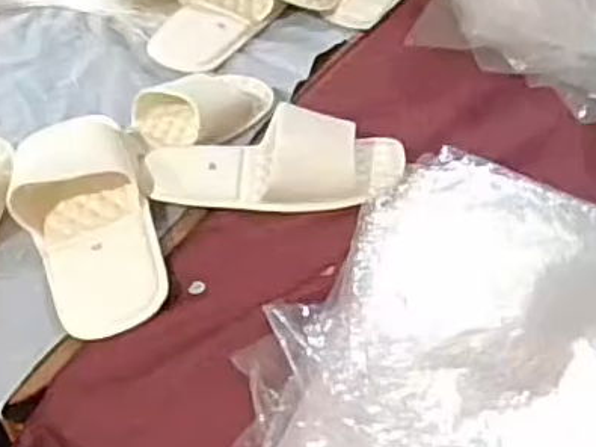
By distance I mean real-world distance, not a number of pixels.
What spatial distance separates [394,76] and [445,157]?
0.290 meters

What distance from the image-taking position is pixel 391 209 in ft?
2.096

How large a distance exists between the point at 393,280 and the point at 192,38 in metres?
0.505

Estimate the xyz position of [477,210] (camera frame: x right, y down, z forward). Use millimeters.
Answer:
(133, -9, 629)

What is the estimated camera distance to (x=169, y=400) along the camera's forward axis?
2.063 ft

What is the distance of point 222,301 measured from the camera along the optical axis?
67.2cm

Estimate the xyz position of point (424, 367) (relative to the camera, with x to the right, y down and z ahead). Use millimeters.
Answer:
(78, 89, 521)

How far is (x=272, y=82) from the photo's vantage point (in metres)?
0.930

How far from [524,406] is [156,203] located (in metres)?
0.391

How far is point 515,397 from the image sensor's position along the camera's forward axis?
1.698ft

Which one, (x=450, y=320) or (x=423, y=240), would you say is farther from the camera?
(x=423, y=240)

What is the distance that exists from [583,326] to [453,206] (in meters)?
0.127

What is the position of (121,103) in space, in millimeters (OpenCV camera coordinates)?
(-195, -132, 918)

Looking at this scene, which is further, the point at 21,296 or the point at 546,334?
the point at 21,296

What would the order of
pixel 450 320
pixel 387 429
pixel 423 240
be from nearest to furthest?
pixel 387 429, pixel 450 320, pixel 423 240

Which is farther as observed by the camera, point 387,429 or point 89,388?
point 89,388

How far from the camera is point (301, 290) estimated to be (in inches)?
26.42

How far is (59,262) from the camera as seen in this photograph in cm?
70.5

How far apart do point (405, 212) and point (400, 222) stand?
11mm

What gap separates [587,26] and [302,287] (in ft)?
1.484

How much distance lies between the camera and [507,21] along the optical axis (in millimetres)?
893

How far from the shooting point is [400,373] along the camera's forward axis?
51.4 centimetres

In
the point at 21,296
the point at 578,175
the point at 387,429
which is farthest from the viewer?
the point at 578,175
